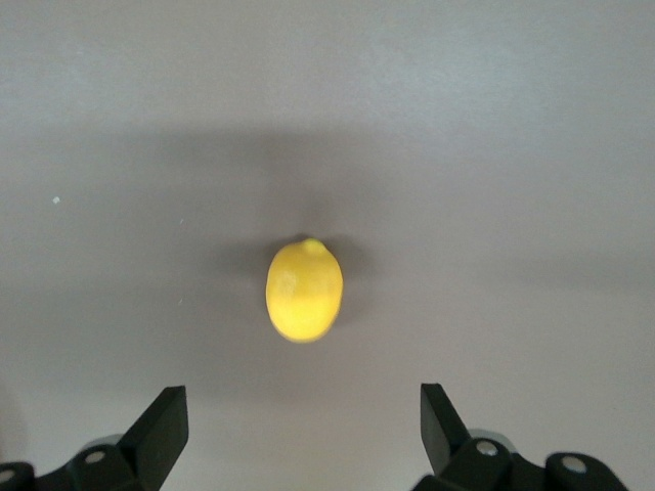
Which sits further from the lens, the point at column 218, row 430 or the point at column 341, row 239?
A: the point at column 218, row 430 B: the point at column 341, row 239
A: the point at column 218, row 430
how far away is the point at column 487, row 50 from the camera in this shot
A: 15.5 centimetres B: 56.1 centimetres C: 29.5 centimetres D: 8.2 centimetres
C: 29.5 centimetres
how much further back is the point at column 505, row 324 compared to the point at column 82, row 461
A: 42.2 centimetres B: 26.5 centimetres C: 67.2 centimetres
B: 26.5 centimetres
